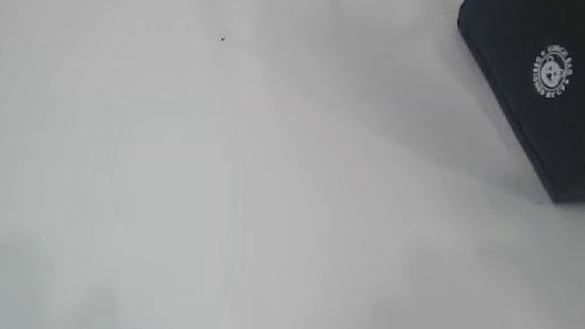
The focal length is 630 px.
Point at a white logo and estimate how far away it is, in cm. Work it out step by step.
Position in the image: (554, 64)
Endpoints: (552, 45), (552, 96)
Size in pixels = 96 - 45 = 51 px
Real size: about 3.4 cm
Distance = focal length * real size / size in pixels = 630 * 3.4 / 51 = 42.0 cm
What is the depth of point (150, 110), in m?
0.510
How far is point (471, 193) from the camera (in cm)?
44.6
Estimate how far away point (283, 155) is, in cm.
47.5
